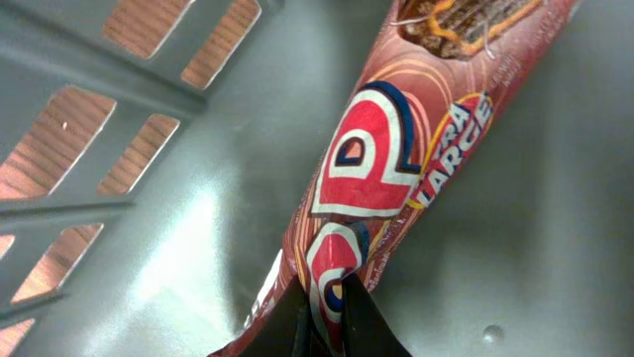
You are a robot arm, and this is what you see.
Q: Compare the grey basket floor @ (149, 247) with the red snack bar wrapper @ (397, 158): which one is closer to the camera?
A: The red snack bar wrapper
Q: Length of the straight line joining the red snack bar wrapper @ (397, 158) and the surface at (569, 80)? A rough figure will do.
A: 72 mm
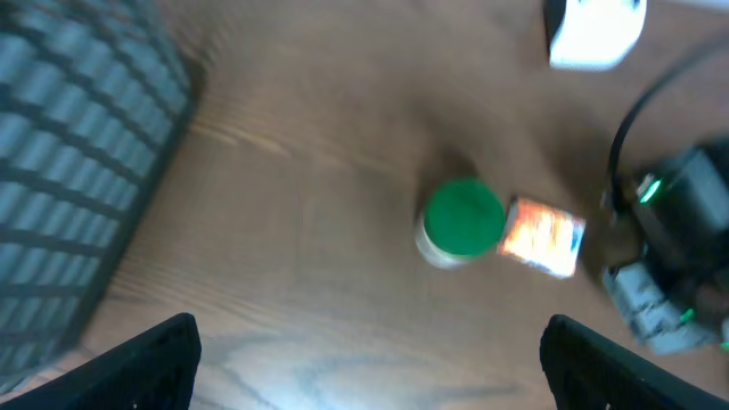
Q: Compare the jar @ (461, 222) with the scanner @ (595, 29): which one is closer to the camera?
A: The jar
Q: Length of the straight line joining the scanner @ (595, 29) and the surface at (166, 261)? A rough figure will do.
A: 522 mm
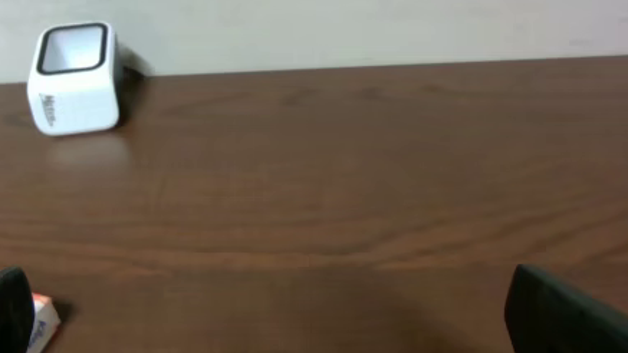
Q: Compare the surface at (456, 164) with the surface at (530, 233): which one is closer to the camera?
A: The surface at (530, 233)
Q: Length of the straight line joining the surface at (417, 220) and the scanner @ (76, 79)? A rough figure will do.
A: 348 mm
